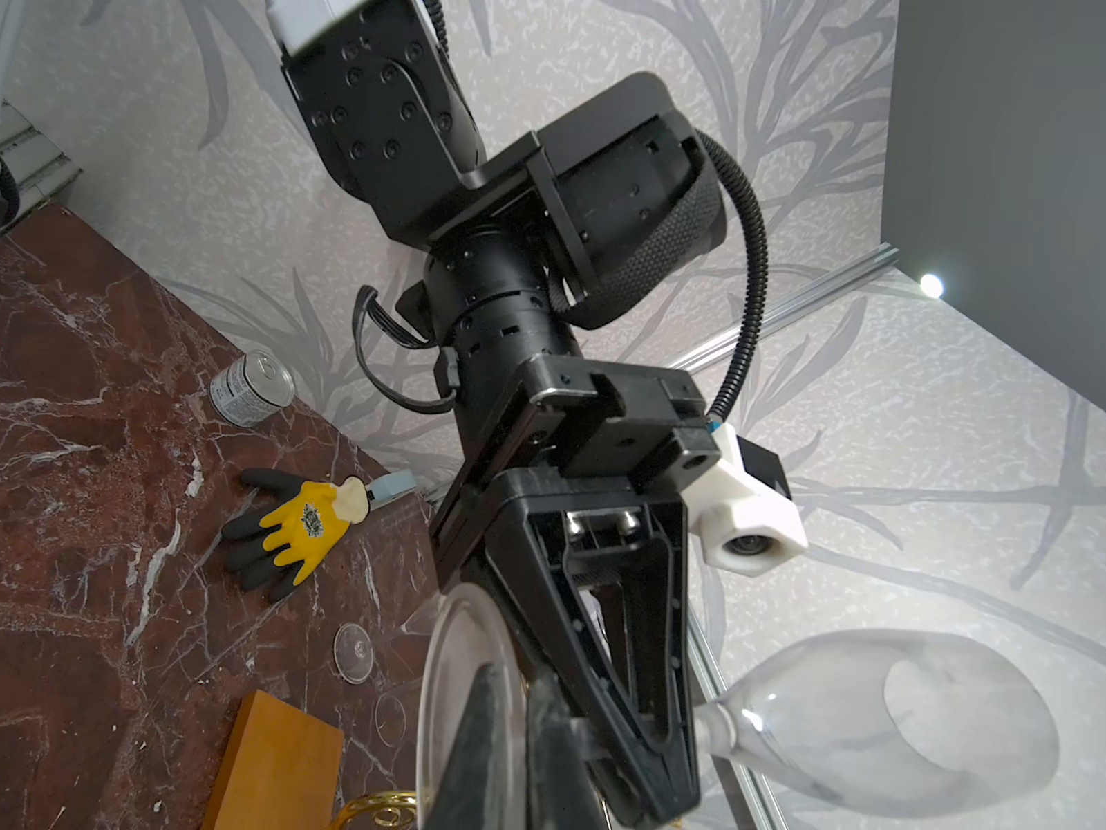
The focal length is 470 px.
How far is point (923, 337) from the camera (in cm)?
70.9
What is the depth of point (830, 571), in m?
0.617
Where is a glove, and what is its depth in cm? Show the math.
Position in the image: (283, 537)
Endpoints: (287, 595), (299, 476)
Apparent span = √((299 − 287)² + (595 − 476)²) = 120 px
True span ≈ 14.0 cm
Distance from the camera = focal length × true span / apparent span = 470 × 14.0 / 120 = 54.8 cm
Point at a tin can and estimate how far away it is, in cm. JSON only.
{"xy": [255, 384], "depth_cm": 56.2}
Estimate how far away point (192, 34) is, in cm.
48.8
